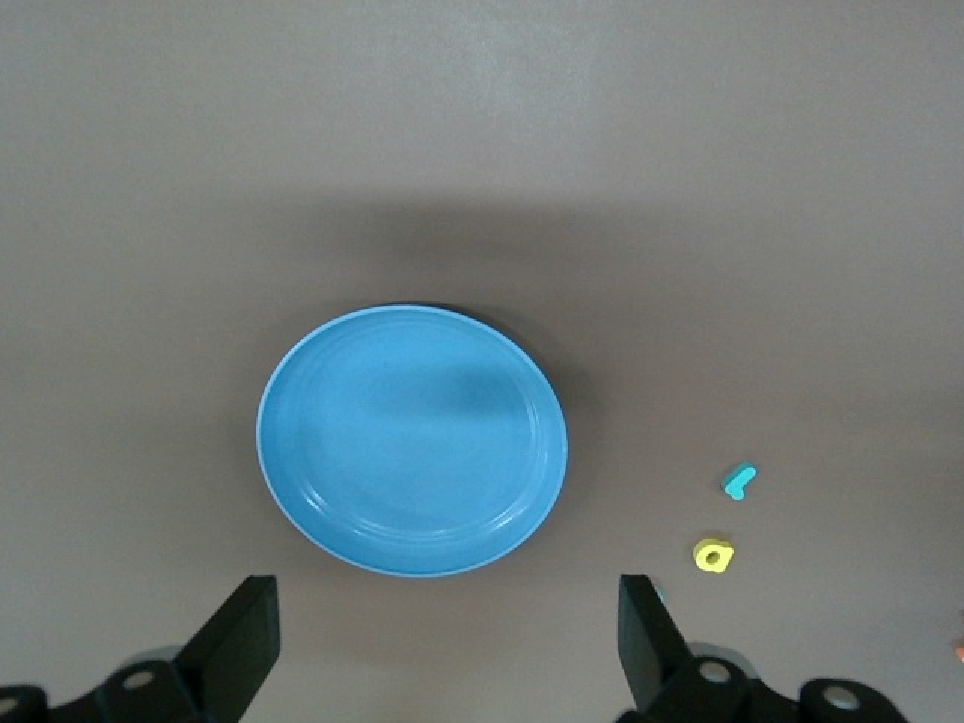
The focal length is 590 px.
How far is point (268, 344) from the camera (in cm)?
37.1
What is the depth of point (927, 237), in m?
0.35
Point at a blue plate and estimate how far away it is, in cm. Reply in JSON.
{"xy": [413, 445], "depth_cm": 39.6}
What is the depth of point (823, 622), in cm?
46.1
